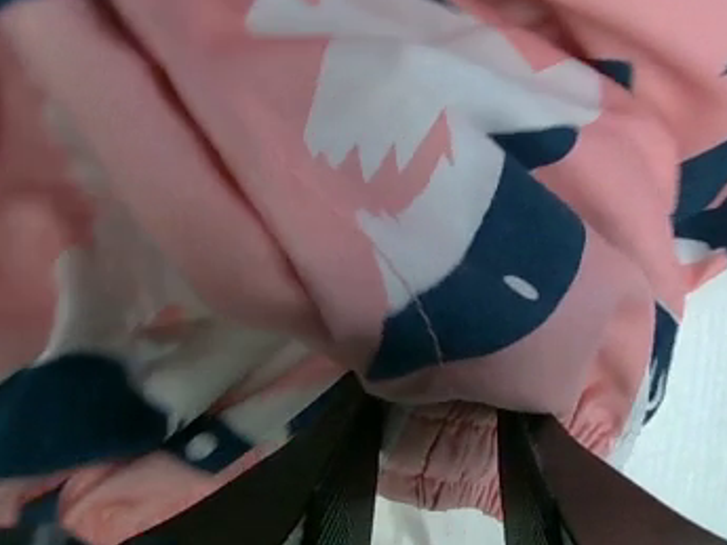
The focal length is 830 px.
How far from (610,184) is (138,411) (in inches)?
3.97

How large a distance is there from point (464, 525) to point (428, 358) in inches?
4.44

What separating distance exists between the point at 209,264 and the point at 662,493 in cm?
15.6

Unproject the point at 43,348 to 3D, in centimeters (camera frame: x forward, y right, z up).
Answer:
(16.4, -6.1, -1.5)

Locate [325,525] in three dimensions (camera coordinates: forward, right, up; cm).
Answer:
(8.3, -0.4, -2.6)

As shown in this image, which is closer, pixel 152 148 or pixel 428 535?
pixel 152 148

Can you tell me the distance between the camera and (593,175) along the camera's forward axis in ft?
0.501

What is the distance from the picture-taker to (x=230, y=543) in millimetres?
76

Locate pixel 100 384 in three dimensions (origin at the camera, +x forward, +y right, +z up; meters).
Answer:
(0.165, -0.050, -0.022)

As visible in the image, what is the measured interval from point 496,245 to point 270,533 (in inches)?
2.51

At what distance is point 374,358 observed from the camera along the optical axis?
5.06 inches

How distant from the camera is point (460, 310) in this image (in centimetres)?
12.5

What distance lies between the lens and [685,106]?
181 millimetres

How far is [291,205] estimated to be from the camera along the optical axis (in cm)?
13.3

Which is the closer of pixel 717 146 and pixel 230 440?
pixel 230 440

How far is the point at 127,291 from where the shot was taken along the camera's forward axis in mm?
166

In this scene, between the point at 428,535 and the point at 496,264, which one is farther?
the point at 428,535

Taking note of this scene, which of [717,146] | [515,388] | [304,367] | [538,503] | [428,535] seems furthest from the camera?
[428,535]

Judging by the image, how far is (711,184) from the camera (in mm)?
206

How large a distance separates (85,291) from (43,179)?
0.077ft

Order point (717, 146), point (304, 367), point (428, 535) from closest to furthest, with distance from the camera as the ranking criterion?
1. point (304, 367)
2. point (717, 146)
3. point (428, 535)

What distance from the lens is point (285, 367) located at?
16.4 cm

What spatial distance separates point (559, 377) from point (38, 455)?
10.0 centimetres
